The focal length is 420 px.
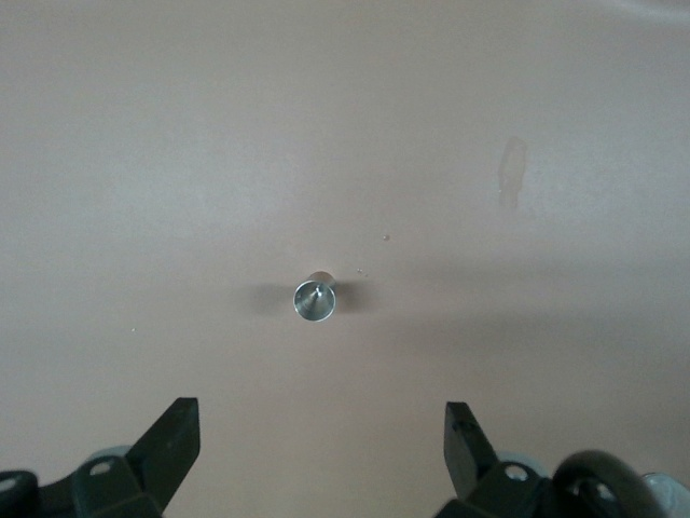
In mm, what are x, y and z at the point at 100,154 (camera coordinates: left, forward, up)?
(348, 582, 153)

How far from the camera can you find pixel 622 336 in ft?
2.00

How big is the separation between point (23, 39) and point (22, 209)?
0.23m

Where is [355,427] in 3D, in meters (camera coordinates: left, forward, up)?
(-0.010, 0.622, -0.245)

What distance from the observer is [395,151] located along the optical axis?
1.915 ft

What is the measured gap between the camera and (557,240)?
23.50 inches

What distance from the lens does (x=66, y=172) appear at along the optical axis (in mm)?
584

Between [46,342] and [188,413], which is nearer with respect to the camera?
[188,413]

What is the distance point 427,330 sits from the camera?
0.61m

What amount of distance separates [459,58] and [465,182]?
170mm

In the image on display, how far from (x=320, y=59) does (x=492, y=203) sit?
0.31 metres

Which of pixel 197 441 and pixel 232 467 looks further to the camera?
pixel 232 467

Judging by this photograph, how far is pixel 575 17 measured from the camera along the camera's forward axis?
568 mm

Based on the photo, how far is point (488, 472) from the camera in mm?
108

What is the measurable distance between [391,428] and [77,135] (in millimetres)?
617

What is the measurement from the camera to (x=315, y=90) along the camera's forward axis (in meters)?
0.58

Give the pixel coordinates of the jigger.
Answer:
[314,301]

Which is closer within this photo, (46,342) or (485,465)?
(485,465)
